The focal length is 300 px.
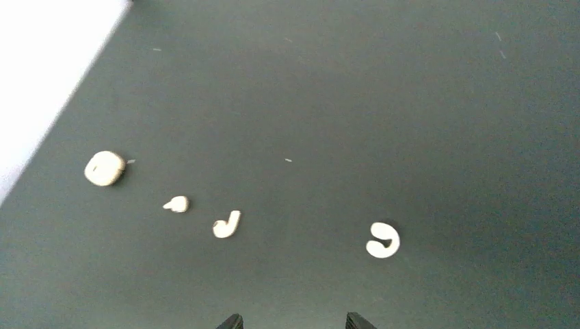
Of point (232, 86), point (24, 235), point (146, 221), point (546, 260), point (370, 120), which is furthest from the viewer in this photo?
point (24, 235)

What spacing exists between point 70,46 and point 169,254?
1.852 feet

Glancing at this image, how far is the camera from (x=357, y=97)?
32.1 cm

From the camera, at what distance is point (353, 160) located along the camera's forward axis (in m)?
0.292

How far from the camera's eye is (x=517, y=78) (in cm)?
26.4

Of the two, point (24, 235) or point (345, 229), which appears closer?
point (345, 229)

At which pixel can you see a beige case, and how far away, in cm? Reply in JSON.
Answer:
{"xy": [104, 168], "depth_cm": 40.7}

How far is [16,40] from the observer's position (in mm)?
549

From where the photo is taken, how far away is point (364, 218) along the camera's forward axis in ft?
0.866

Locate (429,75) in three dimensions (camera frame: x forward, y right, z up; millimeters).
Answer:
(298, 145, 91)

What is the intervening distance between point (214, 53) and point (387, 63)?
26.7 cm

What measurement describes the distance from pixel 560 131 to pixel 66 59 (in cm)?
81.0

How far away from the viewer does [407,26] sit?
33.6 centimetres

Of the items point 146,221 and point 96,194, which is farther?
point 96,194

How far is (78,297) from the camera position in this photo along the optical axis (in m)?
0.355

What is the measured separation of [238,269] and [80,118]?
1.474 ft

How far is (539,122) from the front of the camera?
9.51 inches

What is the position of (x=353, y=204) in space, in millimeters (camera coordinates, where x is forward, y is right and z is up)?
(273, 61, -36)
